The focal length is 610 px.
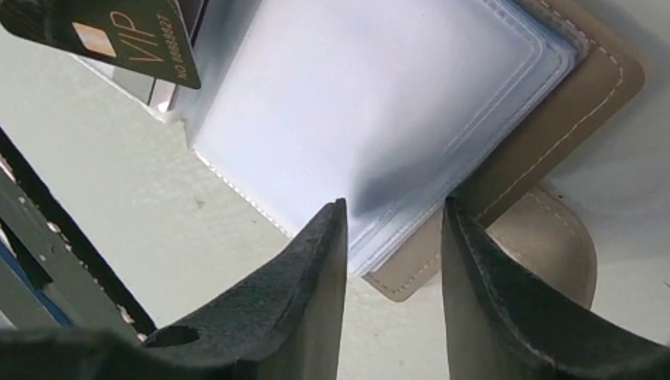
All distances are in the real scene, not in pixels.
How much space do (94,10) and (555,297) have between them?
114 millimetres

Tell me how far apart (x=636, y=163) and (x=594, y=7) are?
3.5 cm

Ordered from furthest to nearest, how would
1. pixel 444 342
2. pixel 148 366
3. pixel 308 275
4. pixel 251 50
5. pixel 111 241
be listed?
pixel 111 241 → pixel 444 342 → pixel 251 50 → pixel 308 275 → pixel 148 366

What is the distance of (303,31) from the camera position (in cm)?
13.3

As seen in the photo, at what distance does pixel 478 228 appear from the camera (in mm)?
122

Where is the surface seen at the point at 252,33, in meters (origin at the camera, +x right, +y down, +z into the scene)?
(-0.019, -0.036, 0.141)

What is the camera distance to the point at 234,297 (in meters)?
0.093

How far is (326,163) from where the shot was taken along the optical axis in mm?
153

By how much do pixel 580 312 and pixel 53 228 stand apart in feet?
0.840

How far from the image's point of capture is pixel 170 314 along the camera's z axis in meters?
0.280

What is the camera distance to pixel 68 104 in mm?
222

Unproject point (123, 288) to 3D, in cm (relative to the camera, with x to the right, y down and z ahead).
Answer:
(-9.4, 4.4, 28.9)

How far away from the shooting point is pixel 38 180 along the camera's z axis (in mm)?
269

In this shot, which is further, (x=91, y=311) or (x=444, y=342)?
(x=91, y=311)

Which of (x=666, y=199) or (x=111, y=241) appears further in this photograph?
(x=111, y=241)

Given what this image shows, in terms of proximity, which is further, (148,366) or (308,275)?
(308,275)

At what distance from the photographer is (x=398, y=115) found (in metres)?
0.132

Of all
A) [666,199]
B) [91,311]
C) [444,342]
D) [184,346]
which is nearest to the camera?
[184,346]

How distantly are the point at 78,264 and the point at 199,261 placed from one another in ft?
0.277

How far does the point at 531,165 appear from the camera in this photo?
0.126 metres

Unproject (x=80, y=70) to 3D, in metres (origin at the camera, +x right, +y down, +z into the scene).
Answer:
(-0.083, -0.040, 0.207)

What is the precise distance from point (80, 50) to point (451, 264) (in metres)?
0.104

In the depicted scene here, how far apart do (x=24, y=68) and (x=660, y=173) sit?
0.679ft
